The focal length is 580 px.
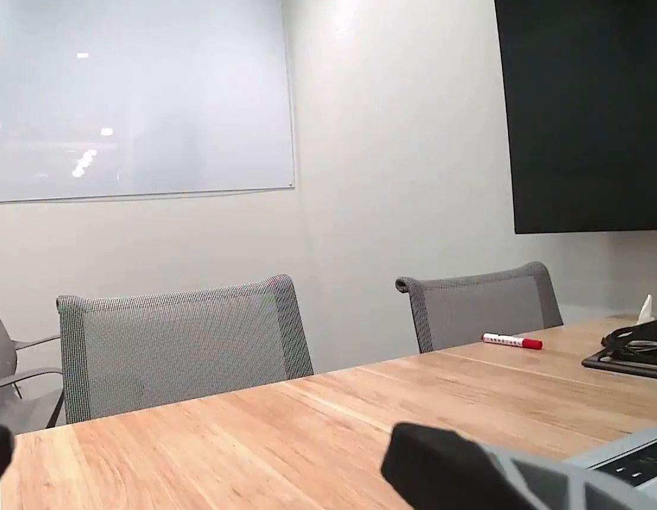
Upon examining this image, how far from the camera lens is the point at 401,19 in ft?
7.282

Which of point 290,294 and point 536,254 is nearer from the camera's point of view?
point 290,294

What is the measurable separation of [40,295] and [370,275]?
1450mm

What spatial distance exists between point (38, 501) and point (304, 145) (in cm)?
250.1

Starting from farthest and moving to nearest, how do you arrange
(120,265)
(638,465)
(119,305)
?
(120,265) > (119,305) > (638,465)

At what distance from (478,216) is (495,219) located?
0.253 ft

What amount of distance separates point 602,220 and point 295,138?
5.843 feet

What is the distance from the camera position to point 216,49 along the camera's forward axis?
2782 mm

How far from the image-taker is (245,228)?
2852 millimetres

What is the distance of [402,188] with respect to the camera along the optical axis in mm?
2307

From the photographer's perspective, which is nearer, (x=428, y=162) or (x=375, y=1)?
(x=428, y=162)

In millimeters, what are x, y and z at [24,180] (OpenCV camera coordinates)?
(-1305, -340, 2328)

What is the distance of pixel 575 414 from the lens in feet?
2.516

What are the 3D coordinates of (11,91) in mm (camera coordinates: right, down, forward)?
(-1353, -732, 2302)

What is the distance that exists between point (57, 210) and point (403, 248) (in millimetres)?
1492

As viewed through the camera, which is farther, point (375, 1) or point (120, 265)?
point (120, 265)

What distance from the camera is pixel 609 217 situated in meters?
1.444

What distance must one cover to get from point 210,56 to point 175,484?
254.1cm

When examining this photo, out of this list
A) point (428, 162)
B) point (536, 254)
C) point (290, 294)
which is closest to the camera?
point (290, 294)

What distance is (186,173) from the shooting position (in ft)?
8.874

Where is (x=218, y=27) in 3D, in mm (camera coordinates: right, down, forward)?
(-507, -1125, 2789)

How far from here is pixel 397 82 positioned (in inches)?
89.29

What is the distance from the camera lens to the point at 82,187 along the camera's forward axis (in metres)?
2.456
